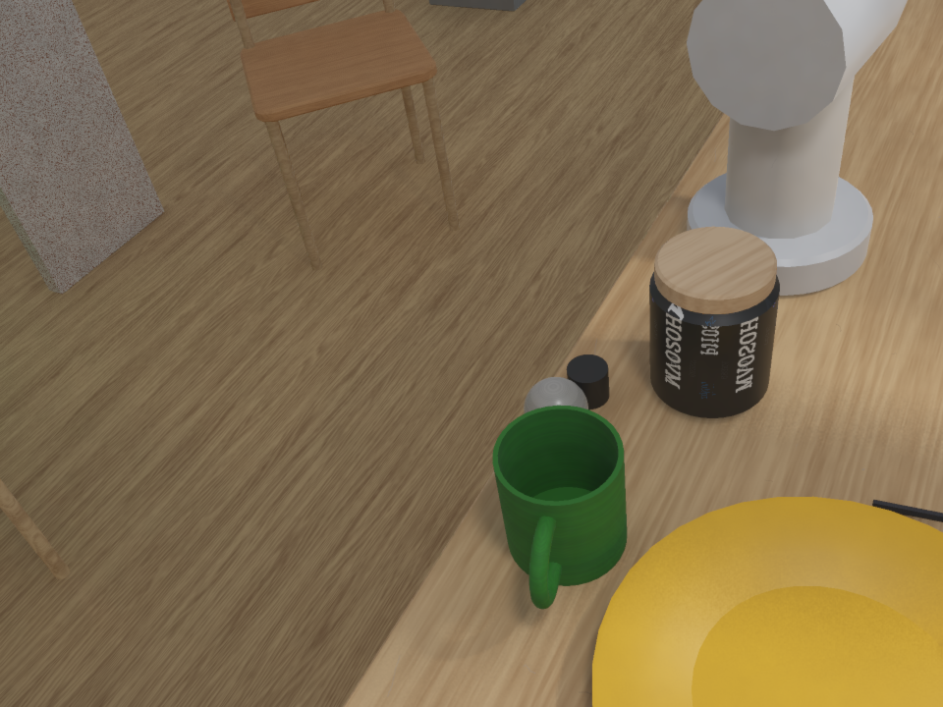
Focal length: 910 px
camera-to-jar at (712,321) distance:
544 millimetres
viewer distance to the mug at (562,471):
565 millimetres
shallower of the cap at (590,378) and the surface at (597,645):
The surface at (597,645)
depth reading for the surface at (457,246):
2362 millimetres
distance between the jar at (712,321) and the cap at (590,378):
100 millimetres
sensor-to-surface at (386,497) distance:
1781 millimetres
